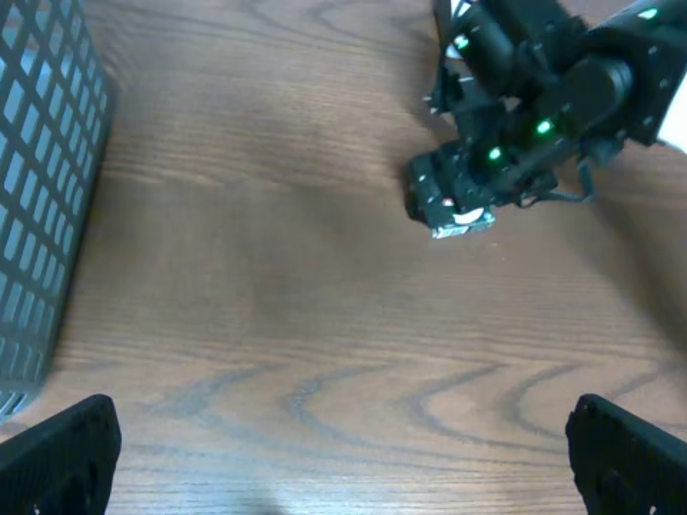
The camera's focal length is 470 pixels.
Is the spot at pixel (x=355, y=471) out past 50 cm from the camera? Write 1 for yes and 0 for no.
0
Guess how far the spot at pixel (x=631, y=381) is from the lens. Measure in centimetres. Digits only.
47.5
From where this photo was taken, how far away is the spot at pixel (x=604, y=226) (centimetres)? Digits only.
53.4
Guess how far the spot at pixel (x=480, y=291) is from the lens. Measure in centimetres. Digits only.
48.5
